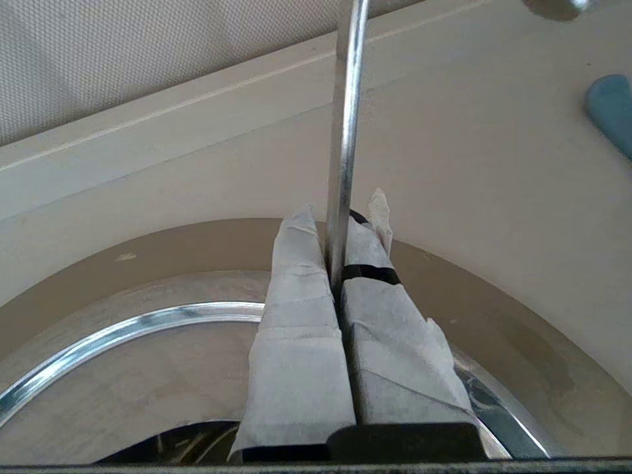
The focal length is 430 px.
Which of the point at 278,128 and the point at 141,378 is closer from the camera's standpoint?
the point at 141,378

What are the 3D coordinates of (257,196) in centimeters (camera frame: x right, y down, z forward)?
(-2.6, -1.8, 18.6)

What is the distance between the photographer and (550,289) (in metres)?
0.164

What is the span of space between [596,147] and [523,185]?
4.0cm

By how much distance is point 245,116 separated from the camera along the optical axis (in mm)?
201

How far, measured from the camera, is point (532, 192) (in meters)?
0.184

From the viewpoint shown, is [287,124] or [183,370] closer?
[183,370]

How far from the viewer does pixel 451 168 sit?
7.51 inches

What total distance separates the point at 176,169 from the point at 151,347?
0.281 ft

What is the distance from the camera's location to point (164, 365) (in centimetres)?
14.7

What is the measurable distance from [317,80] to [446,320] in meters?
0.124

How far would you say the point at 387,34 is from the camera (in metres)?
0.201

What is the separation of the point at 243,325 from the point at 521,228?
0.386ft

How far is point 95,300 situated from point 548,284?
175 millimetres

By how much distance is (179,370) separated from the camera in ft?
0.480

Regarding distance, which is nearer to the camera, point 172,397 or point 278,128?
point 172,397

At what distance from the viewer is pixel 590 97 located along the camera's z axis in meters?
0.201

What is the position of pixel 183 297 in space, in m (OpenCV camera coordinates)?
(-0.050, 0.022, 0.156)

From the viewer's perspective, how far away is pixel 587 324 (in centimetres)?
15.8

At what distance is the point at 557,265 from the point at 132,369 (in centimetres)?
16.4

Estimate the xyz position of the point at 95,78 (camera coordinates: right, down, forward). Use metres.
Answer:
(-0.104, -0.075, 0.194)
